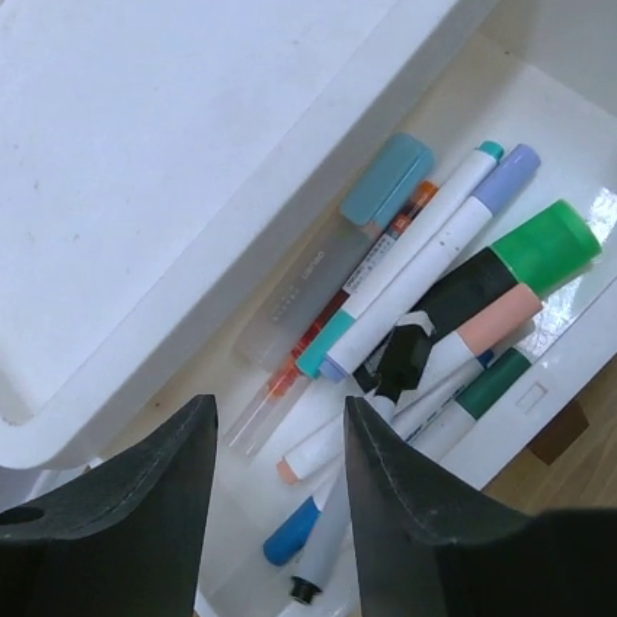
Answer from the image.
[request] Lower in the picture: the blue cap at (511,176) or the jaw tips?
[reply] In the picture, the jaw tips appear lower than the blue cap at (511,176).
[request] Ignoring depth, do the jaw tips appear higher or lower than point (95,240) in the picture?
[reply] The jaw tips are lower in the picture.
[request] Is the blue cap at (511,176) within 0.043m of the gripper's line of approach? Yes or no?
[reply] no
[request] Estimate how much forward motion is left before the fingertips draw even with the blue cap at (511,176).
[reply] Around 11.2cm forward.
